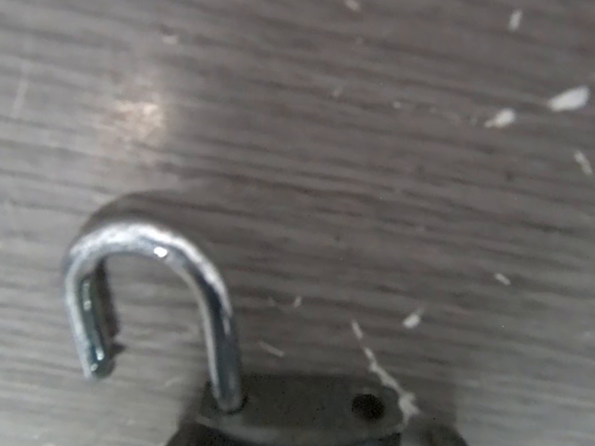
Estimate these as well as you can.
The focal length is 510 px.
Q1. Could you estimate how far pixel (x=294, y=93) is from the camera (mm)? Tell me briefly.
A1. Pixel (x=294, y=93) has a depth from the camera of 64mm.

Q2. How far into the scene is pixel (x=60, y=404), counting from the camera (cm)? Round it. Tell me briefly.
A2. Pixel (x=60, y=404) sits 10cm from the camera.

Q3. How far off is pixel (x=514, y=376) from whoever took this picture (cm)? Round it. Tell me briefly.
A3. The distance between the lens and pixel (x=514, y=376) is 9cm.

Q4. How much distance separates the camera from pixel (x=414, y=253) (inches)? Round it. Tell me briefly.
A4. The range from the camera to pixel (x=414, y=253) is 3in.

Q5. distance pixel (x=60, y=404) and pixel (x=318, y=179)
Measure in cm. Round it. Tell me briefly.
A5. The estimated distance from pixel (x=318, y=179) to pixel (x=60, y=404) is 6cm.

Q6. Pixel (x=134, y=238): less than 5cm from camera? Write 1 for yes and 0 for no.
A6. 0

